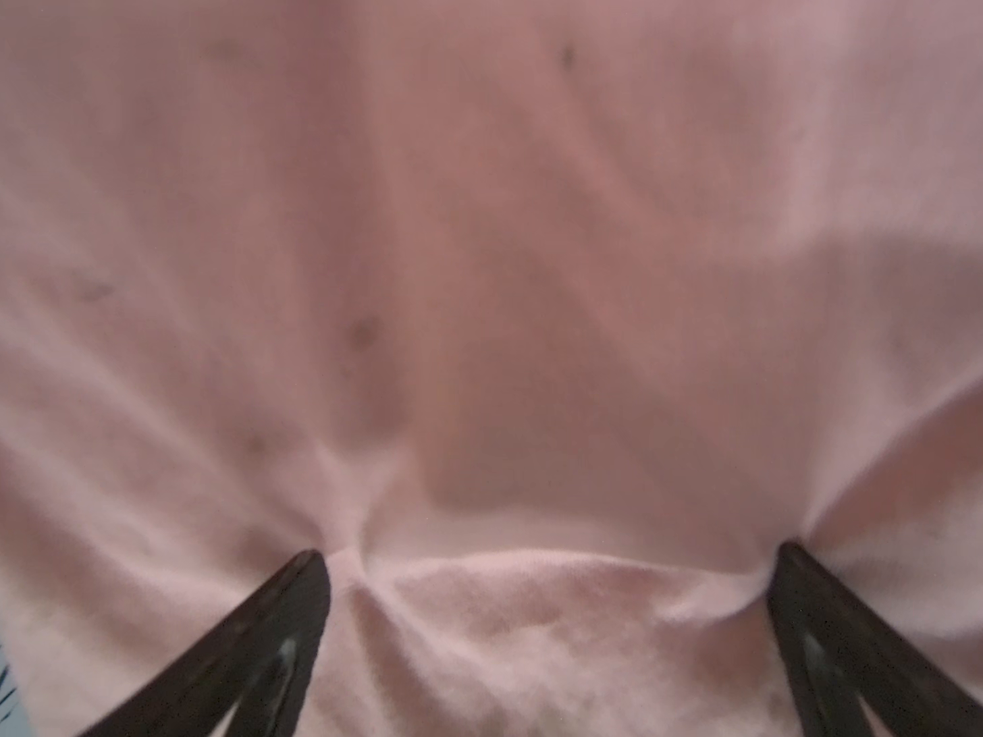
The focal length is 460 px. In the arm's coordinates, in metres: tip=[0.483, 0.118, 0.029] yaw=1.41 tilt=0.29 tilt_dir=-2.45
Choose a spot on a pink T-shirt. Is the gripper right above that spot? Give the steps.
Pink T-shirt: pixel (380, 170)
Spot straight below the gripper: (550, 576)
Error right in the image ≈ -0.034 m
Error up in the image ≈ 0.077 m
Image right, in the arm's axes = (cos(yaw), sin(yaw)) = (cos(1.41), sin(1.41)) = (0.160, 0.987)
Image up, in the arm's axes = (-sin(yaw), cos(yaw)) = (-0.987, 0.160)
Move = error right × image right + error up × image up = -0.034 × (0.160, 0.987) + 0.077 × (-0.987, 0.160) = (-0.081, -0.021) m
Target = tip + move = (0.483, 0.118) + (-0.081, -0.021) = (0.402, 0.097) m
Distance to move = √((-0.081)² + (-0.021)²) = 0.084 m
Lined up (within 0.02 m)? 0.084 ≥ 0.02, so no
